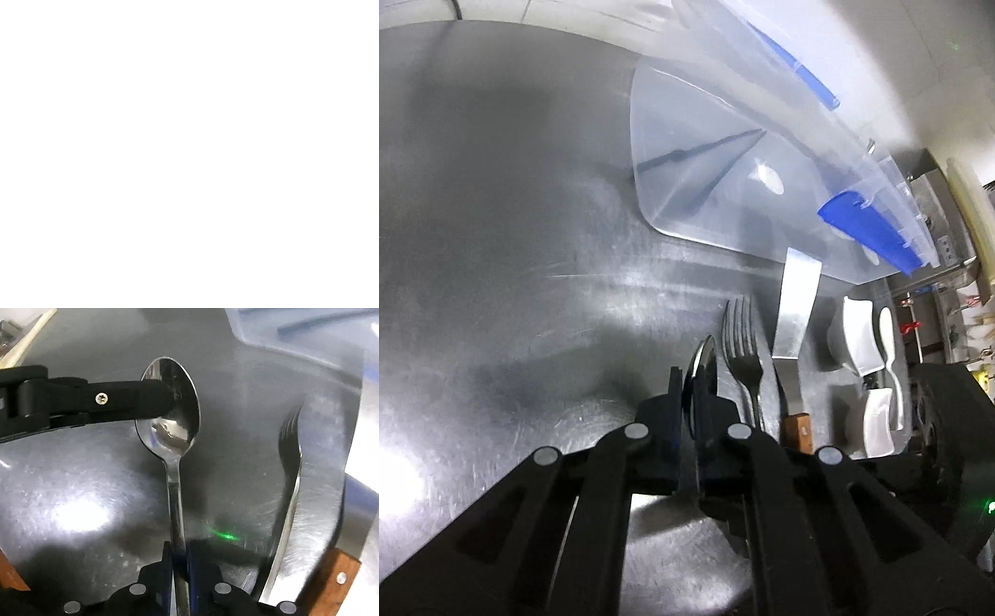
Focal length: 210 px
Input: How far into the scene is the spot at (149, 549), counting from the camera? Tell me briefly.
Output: Estimated at 11.9 cm.
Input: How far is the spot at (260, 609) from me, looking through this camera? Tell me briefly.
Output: 6.2 cm or so.
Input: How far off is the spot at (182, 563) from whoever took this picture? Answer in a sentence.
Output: That's 9.9 cm.
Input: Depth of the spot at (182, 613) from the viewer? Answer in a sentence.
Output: It's 8.7 cm away.
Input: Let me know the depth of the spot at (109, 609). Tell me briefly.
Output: Roughly 5.5 cm.
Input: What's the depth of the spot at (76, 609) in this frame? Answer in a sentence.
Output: It's roughly 5.2 cm from the lens.
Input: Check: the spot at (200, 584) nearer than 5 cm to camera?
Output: No
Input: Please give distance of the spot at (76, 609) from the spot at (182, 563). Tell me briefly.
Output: roughly 5.9 cm
